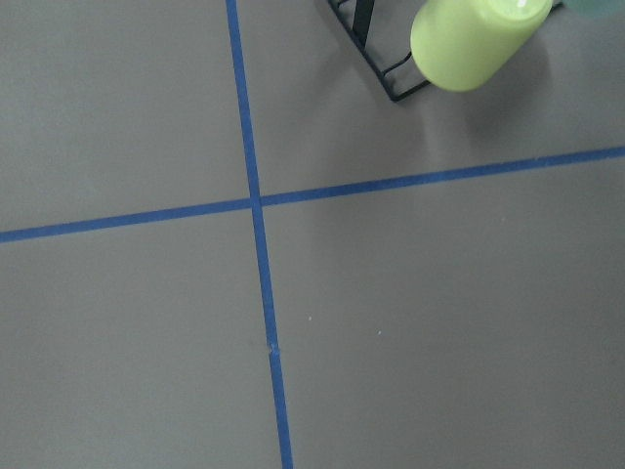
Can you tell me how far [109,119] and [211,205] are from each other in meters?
0.128

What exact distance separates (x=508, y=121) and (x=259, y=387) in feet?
1.127

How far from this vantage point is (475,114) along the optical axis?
17.10 inches

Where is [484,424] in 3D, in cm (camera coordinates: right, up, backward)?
(15.8, -17.2, -41.7)

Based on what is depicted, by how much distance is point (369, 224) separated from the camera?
428 mm

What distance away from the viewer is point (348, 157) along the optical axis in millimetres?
432

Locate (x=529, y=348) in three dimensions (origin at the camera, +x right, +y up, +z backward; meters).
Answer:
(0.201, -0.103, -0.421)

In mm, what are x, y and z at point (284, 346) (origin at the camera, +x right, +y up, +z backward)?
(-26, -101, -421)

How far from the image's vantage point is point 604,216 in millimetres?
429

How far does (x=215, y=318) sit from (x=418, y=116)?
27.0cm

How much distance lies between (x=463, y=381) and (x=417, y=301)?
84mm

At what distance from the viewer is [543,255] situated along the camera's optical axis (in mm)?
427

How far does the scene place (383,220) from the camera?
42.8cm

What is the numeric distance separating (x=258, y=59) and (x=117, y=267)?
0.238 meters

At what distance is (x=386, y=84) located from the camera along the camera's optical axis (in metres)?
0.429

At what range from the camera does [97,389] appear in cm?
41.9

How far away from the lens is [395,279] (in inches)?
16.74

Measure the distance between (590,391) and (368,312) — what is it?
21.8 cm
